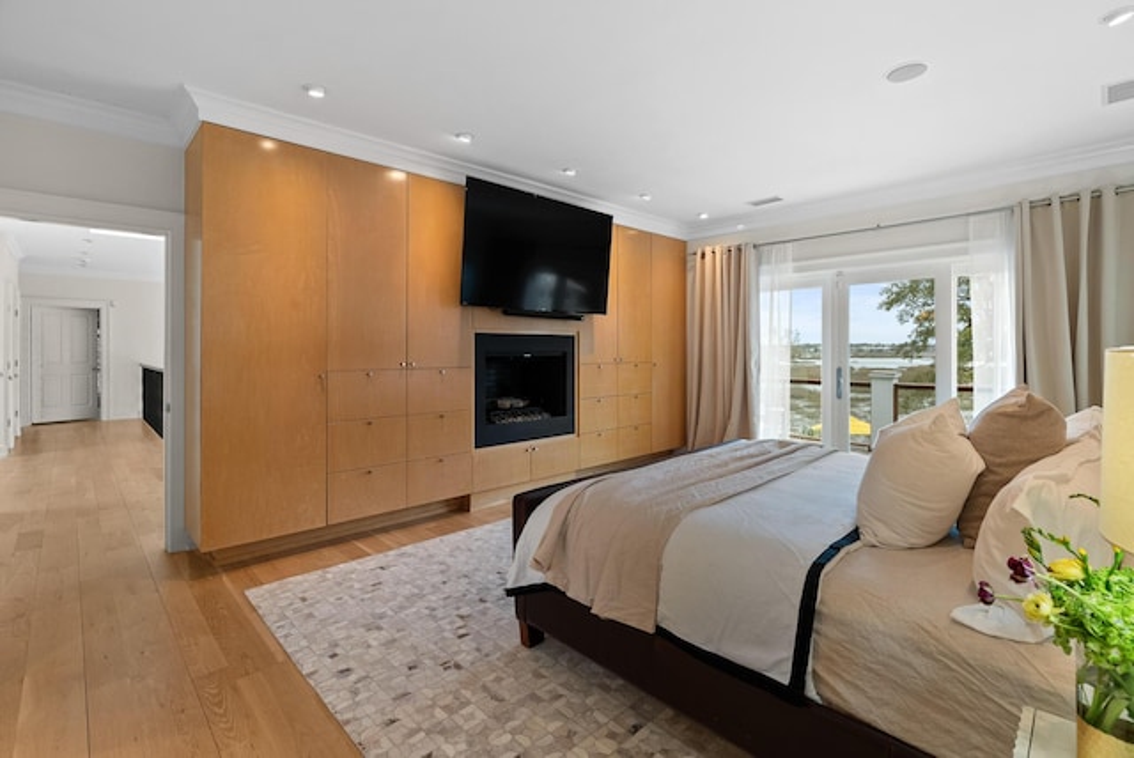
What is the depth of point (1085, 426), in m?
2.111
